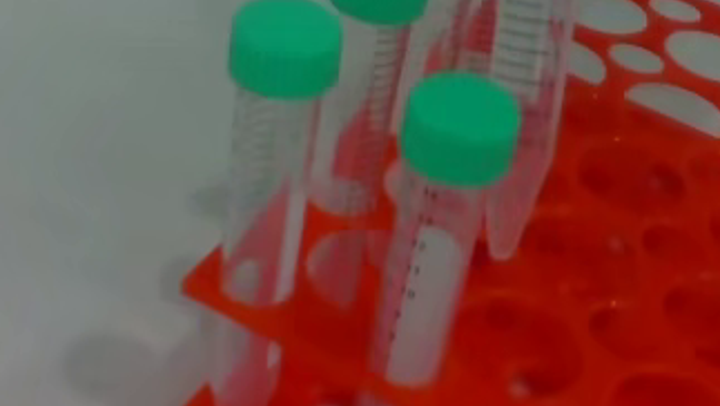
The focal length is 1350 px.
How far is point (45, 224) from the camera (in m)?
0.36
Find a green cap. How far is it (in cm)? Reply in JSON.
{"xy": [462, 121], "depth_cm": 23.7}
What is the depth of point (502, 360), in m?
0.29
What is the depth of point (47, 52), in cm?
42.6
